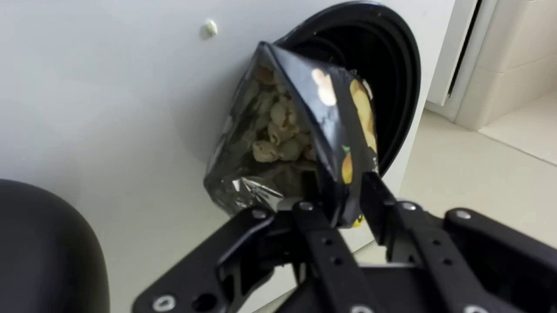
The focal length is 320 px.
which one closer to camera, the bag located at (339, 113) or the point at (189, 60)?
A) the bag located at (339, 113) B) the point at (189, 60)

A

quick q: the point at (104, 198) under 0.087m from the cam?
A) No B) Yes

A

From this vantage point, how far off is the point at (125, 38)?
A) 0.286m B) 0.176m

B

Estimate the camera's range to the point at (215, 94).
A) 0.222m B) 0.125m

A

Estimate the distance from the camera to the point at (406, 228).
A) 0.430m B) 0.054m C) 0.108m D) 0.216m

C

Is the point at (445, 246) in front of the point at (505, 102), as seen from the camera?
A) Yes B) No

A

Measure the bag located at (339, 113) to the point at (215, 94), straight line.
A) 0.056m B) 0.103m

B

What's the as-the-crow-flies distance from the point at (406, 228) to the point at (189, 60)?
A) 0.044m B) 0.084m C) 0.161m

C

